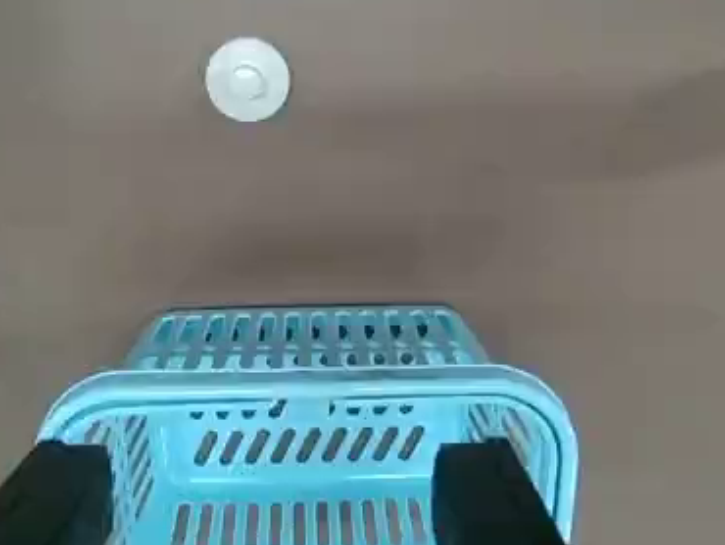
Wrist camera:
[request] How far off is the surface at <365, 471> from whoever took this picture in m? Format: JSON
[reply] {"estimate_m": 0.66}
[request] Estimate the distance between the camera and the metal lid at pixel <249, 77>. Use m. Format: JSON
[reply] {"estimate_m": 0.53}
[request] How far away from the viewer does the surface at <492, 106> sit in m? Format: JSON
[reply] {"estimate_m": 0.56}
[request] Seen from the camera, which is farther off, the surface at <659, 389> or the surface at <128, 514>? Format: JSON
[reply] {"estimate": "surface at <659, 389>"}
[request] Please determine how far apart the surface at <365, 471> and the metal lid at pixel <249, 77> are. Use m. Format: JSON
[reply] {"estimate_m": 0.35}
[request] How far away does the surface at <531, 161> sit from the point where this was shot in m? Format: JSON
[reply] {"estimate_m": 0.58}
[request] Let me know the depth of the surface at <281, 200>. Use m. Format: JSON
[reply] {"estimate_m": 0.57}
